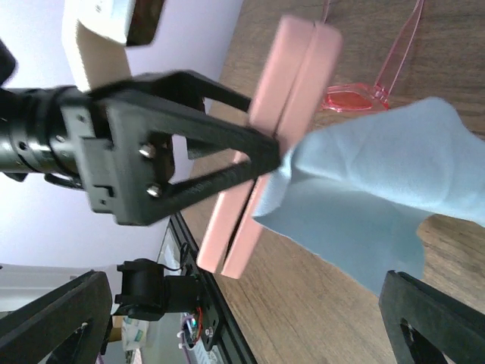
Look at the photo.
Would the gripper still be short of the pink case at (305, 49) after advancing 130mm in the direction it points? nope
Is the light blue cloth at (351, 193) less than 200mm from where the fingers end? yep
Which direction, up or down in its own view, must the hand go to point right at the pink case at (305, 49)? up
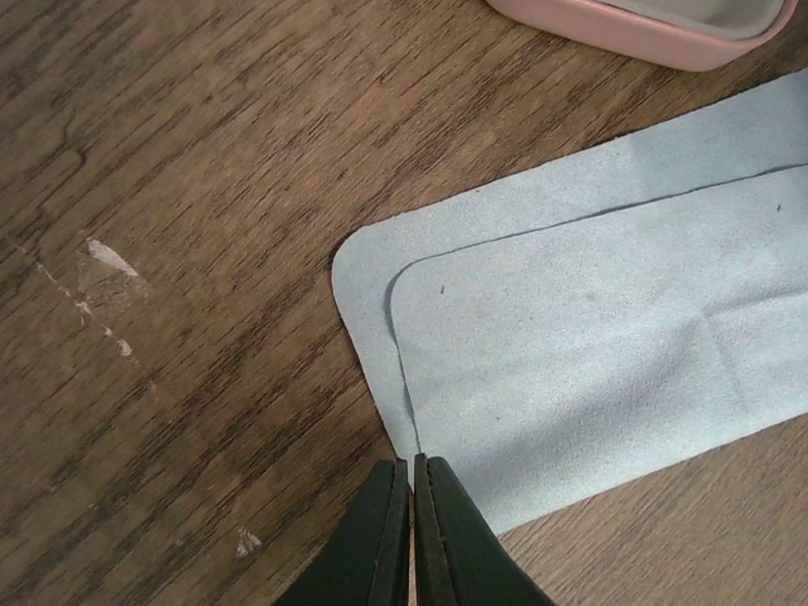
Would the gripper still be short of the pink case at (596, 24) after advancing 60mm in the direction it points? nope
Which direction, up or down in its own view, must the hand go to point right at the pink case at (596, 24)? up
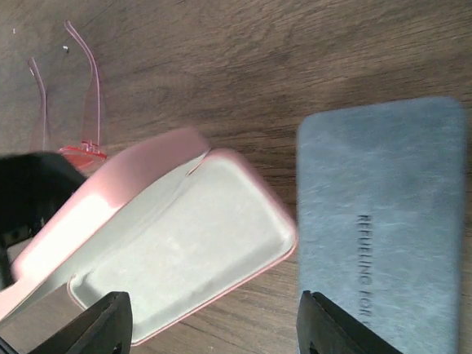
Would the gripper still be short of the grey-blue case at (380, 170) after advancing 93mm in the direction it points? nope
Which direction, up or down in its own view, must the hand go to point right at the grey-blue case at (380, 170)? up
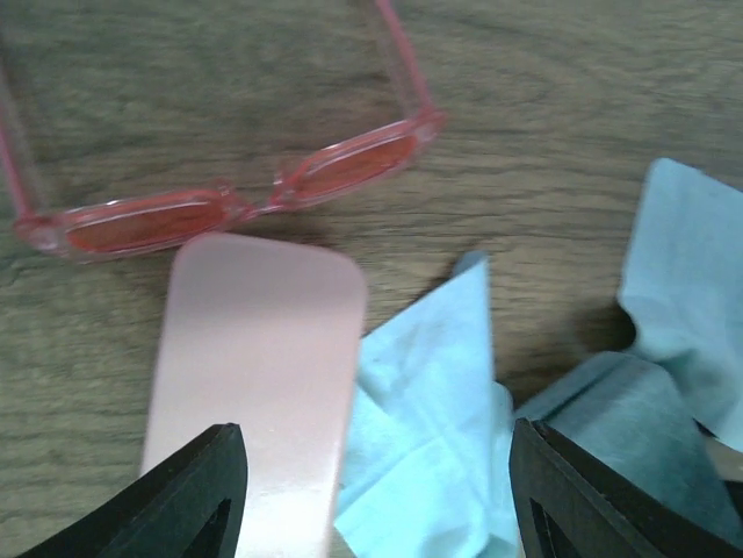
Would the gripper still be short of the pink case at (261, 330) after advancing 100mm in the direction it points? nope
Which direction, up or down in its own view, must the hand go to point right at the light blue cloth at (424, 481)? down
